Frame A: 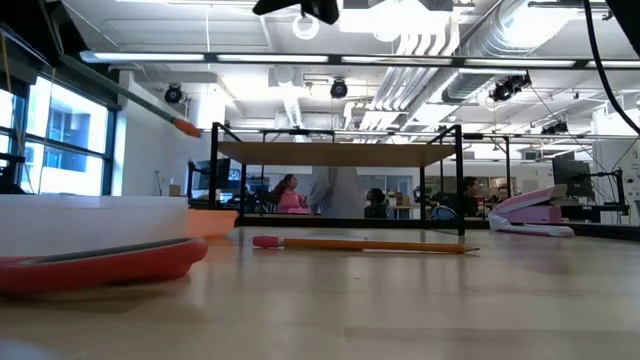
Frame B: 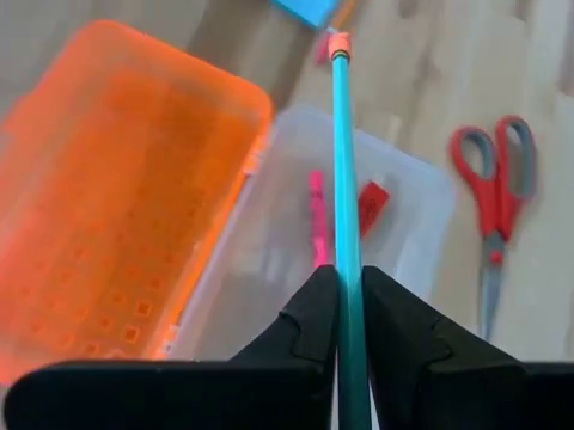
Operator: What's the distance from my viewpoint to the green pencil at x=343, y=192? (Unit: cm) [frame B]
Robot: 11cm.
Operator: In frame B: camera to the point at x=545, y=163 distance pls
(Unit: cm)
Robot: 32cm.
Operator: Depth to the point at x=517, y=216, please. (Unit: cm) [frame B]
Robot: 30cm.
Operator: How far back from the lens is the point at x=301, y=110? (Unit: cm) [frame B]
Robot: 30cm.
